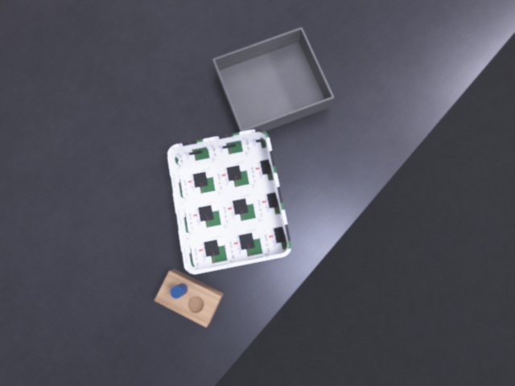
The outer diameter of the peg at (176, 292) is 15 mm.
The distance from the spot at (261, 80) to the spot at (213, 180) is 174 mm.
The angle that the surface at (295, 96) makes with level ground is 0 degrees.
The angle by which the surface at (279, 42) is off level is 90 degrees.
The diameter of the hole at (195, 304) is 21 mm.
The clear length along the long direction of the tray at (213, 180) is 167 mm.
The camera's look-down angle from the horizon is 80 degrees.
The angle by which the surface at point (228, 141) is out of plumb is 1 degree.
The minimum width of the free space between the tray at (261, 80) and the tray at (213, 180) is 4 mm.
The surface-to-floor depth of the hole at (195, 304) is 9 mm.
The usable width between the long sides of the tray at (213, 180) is 132 mm.
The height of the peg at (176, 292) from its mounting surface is 26 mm.
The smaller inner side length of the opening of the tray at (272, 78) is 116 mm.
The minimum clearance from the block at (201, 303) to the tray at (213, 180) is 12 mm.
